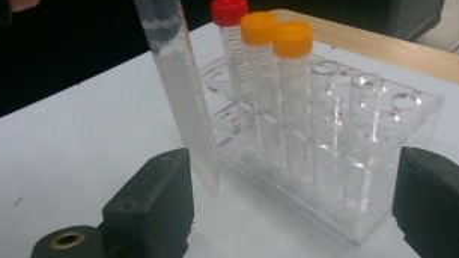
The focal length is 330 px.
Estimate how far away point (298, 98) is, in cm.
19.0
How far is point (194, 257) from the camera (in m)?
0.22
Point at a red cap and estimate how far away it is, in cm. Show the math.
Position in the image: (229, 12)
Opposite edges: (213, 12), (247, 8)
Size in pixels = sqrt((247 - 213)^2 + (12 - 8)^2) = 34 px
True size ≈ 2.0 cm
Depth = focal length * true size / size in pixels = 330 * 2.0 / 34 = 19.4 cm
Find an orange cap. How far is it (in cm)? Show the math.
Position in the image: (294, 33)
Opposite edges: (273, 39), (312, 39)
Size in pixels = 312 - 273 = 39 px
True size ≈ 2.0 cm
Depth = focal length * true size / size in pixels = 330 * 2.0 / 39 = 16.9 cm
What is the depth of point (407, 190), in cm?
9.5
